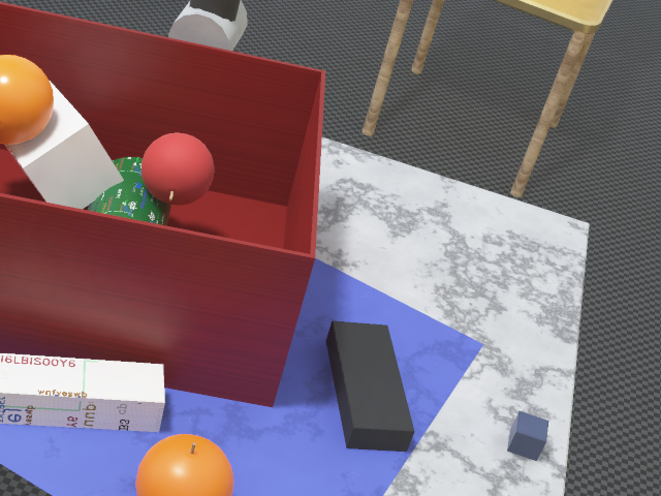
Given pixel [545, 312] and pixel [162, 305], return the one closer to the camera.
pixel [162, 305]

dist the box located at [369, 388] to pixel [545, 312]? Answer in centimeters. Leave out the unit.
27.2

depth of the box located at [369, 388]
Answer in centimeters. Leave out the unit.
103.6

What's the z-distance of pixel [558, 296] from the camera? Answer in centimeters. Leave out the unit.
125.2

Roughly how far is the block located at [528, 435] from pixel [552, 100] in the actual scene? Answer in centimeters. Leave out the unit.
166.8

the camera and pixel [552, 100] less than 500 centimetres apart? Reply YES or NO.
YES

